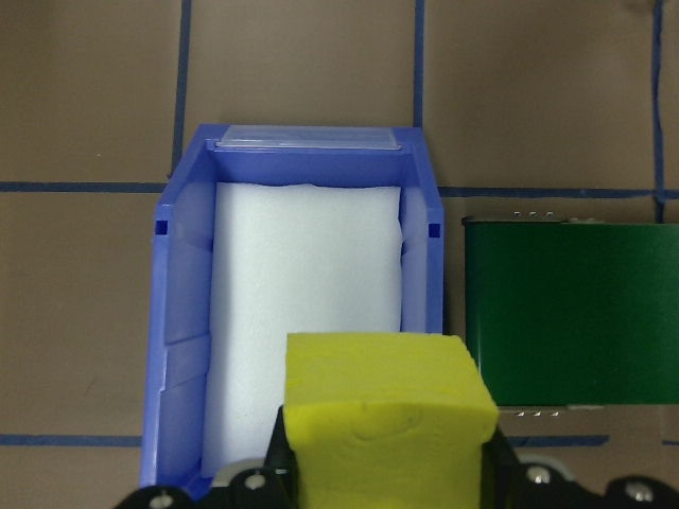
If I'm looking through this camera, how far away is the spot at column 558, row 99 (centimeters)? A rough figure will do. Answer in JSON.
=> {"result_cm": 49}
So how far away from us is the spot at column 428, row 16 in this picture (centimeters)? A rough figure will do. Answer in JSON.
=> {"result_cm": 50}
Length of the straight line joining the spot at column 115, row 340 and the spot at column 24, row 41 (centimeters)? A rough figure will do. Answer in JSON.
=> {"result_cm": 32}
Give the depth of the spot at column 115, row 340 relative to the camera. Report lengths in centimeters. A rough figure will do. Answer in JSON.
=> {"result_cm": 47}
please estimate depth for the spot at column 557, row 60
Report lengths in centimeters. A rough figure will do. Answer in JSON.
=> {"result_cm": 50}
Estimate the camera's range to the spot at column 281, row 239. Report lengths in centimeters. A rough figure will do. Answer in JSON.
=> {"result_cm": 45}
